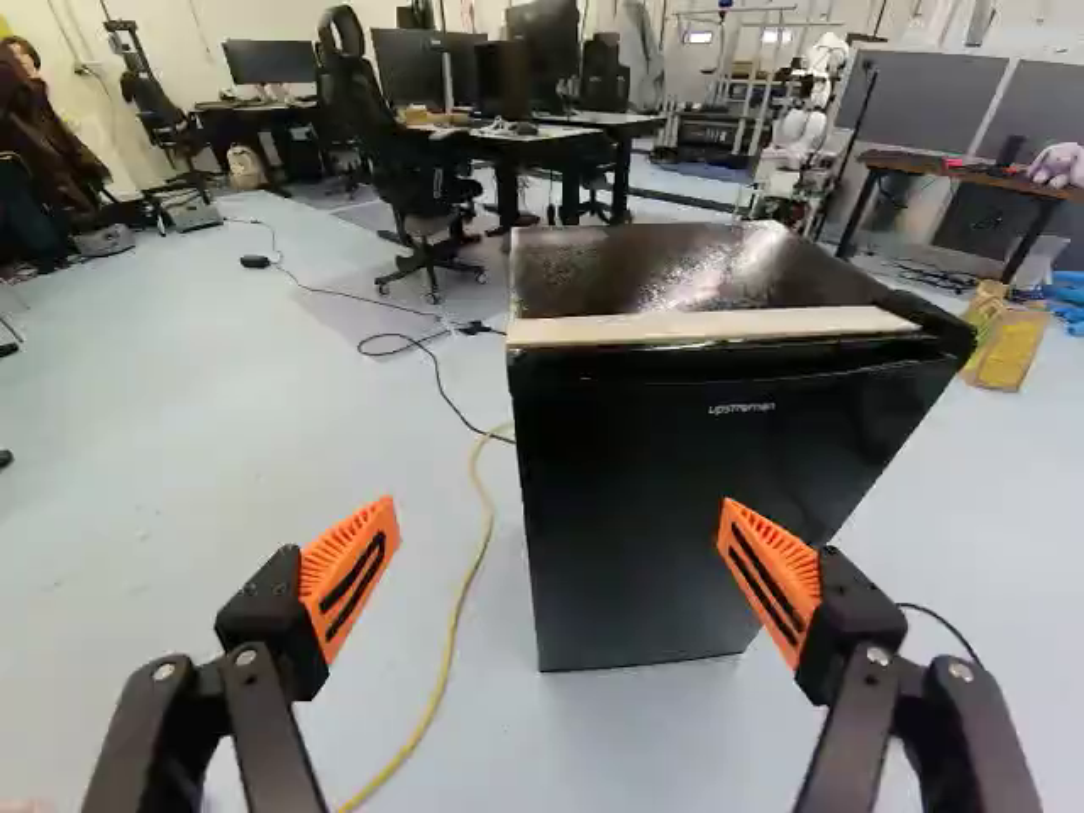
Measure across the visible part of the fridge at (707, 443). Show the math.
True span ~ 45.8 cm
Opposite edges: (516, 451), (909, 435)
Span in the image = sqrt((909 - 516)**2 + (451 - 435)**2) = 393 px
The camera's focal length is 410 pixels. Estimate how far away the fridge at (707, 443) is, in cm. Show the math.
Depth = focal length * true span / span in the image = 410 * 45.8 / 393 = 47.8 cm
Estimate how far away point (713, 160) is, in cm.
466.1
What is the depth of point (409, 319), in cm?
216.2
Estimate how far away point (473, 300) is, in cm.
236.0
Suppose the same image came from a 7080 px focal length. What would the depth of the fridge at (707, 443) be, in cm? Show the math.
Depth = focal length * true span / span in the image = 7080 * 45.8 / 393 = 825.1 cm
